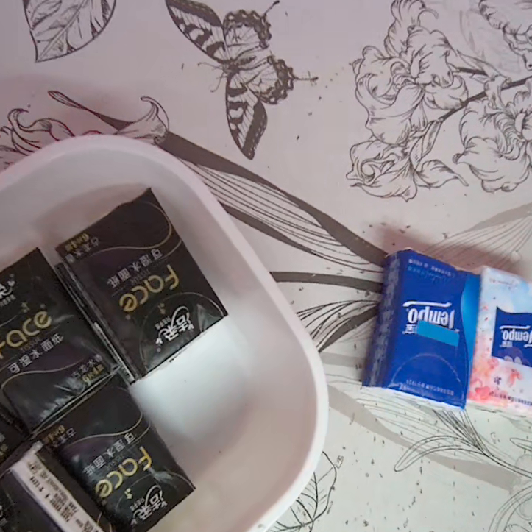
Measured horizontally, which side edge of the photo is a shorter distance from the blue packet at pixel x=421, y=346: right or left?
=> right
Left or right: which direction should I push the blue packet at pixel x=421, y=346 to close its gap with the photo's centre line?
=> left
